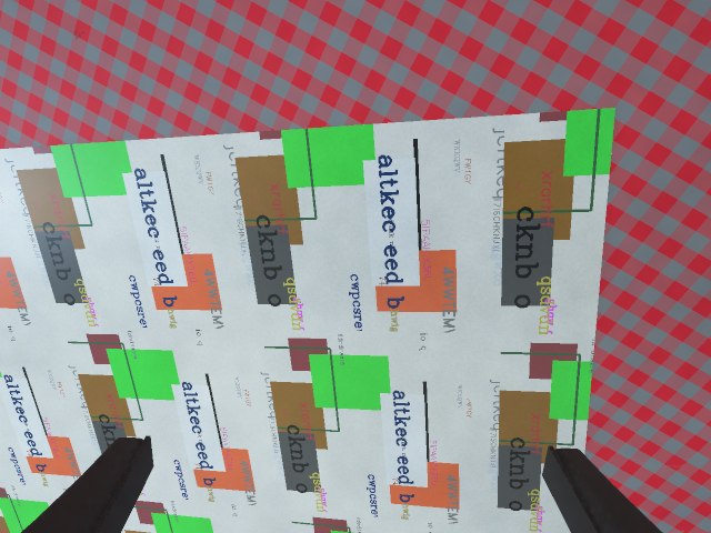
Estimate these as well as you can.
jaw tip to the spot at pixel (28, 431) distance: 17.2cm
Gripper-view vertical move to the spot at pixel (309, 10): up
left-right and up-down from the gripper axis to the spot at pixel (710, 20): right 8.5cm; up 8.8cm
required lateral move for the sheet of paper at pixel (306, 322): left
the spot at pixel (309, 10) side-to-side offset from the fingertips: left 1.0cm
